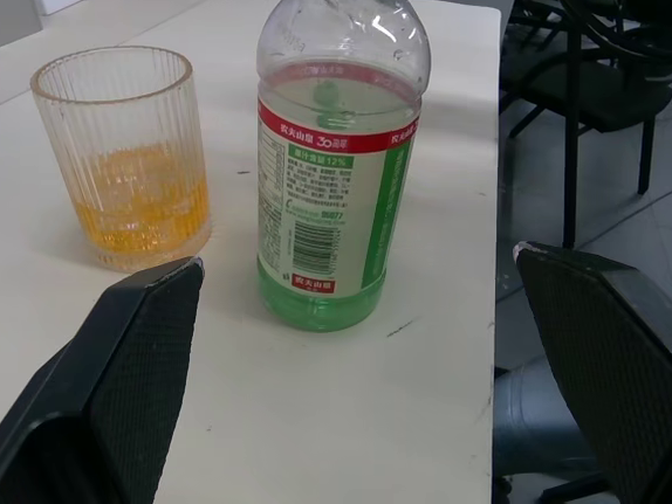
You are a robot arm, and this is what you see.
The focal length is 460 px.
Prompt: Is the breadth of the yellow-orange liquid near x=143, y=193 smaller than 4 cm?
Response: No.

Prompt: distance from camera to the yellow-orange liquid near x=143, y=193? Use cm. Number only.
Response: 21.9

